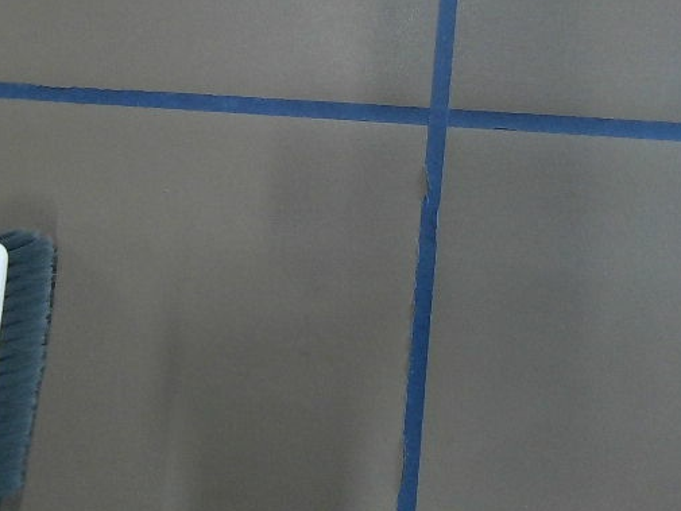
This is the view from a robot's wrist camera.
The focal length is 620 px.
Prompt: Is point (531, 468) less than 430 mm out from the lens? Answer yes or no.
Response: yes

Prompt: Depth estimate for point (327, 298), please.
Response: 347 mm

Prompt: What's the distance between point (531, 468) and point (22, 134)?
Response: 346 mm

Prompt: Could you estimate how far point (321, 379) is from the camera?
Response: 344 mm

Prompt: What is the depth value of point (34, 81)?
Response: 371 mm

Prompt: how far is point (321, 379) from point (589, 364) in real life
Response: 142 mm

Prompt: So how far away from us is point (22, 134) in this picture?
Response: 369 mm

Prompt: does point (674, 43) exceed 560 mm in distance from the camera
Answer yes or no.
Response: no

